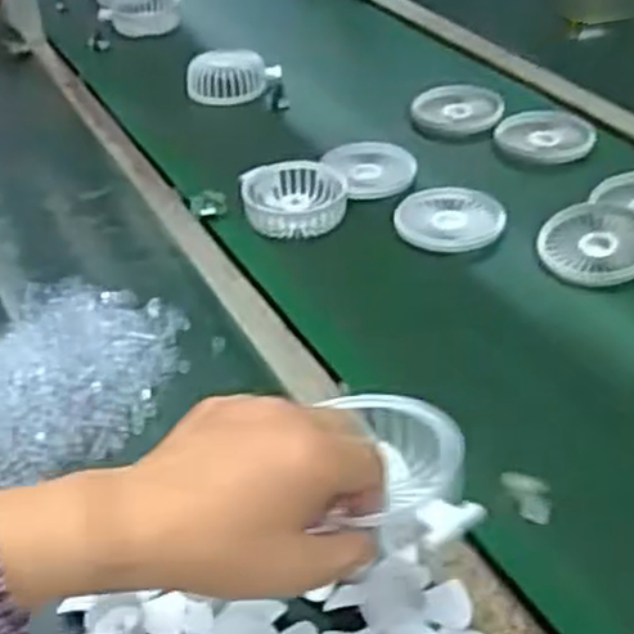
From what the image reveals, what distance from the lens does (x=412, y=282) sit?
80.4cm

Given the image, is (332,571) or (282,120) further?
(282,120)

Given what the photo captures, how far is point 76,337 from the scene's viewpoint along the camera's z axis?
0.682m

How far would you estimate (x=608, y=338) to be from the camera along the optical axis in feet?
2.404

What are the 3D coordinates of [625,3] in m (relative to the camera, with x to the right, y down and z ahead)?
(0.392, -0.401, 1.288)

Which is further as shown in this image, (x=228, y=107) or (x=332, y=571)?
(x=228, y=107)

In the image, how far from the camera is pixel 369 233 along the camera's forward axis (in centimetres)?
85.0

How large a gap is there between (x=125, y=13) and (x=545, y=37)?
1.853ft

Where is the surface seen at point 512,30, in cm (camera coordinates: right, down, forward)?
(25.2, -37.4, 129.8)

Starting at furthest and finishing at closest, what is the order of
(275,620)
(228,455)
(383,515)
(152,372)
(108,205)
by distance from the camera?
(108,205), (152,372), (275,620), (383,515), (228,455)

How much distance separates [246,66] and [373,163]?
0.260m

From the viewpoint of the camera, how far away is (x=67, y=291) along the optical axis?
75.3cm

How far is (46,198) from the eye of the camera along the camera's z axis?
2.967 feet

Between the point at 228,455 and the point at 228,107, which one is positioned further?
the point at 228,107

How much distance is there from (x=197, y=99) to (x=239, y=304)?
17.49 inches

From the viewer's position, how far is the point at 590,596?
2.122ft

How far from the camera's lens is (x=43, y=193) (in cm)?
92.2

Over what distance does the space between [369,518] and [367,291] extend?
1.346 feet

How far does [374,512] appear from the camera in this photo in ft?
1.355

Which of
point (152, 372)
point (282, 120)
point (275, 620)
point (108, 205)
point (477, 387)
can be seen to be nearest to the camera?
point (275, 620)

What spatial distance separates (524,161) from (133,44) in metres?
0.613

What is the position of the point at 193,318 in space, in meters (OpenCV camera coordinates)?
(-0.096, 0.001, 0.736)

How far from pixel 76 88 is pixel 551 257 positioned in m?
0.617
